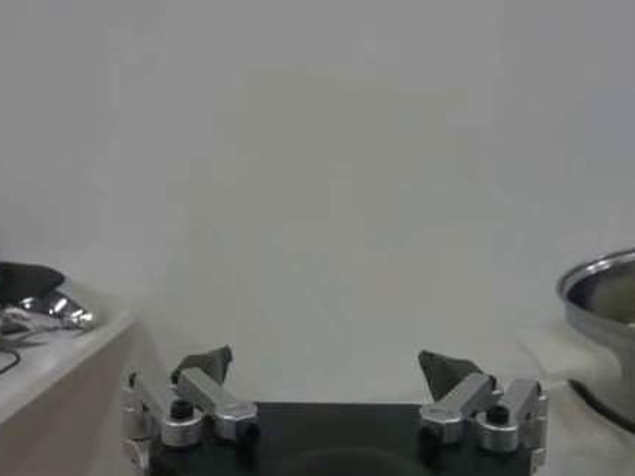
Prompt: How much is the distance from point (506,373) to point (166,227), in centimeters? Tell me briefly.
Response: In the real scene, point (506,373) and point (166,227) are separated by 54.2 centimeters, point to point.

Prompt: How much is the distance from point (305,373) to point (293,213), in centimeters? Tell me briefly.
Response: In the real scene, point (305,373) and point (293,213) are separated by 23.9 centimeters, point to point.

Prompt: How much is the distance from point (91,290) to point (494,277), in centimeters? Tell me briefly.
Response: In the real scene, point (91,290) and point (494,277) are separated by 59.9 centimeters, point to point.

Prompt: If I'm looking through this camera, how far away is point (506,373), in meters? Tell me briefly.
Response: The depth of point (506,373) is 0.703 meters.

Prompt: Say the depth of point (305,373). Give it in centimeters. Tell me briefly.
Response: In camera coordinates, point (305,373) has a depth of 71.4 centimeters.

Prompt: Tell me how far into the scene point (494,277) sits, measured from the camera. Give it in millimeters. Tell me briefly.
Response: Looking through the camera, point (494,277) is about 692 millimeters away.

